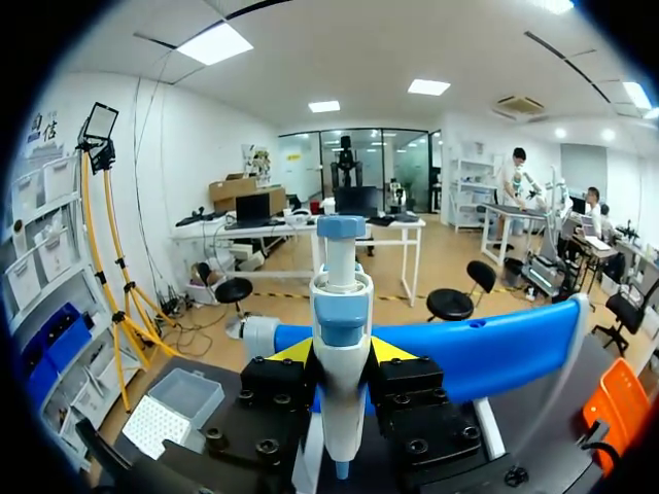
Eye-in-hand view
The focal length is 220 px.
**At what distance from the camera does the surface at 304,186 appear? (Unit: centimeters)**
558.0 cm from the camera.

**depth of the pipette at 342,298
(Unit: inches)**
The depth is 3.3 in.

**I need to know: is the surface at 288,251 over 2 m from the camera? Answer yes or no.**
Yes.

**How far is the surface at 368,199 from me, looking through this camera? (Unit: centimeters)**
Depth: 192.1 cm.

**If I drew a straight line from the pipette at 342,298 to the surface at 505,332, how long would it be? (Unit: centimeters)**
They're about 12.2 cm apart.

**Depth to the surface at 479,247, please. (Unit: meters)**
Its depth is about 3.024 m.

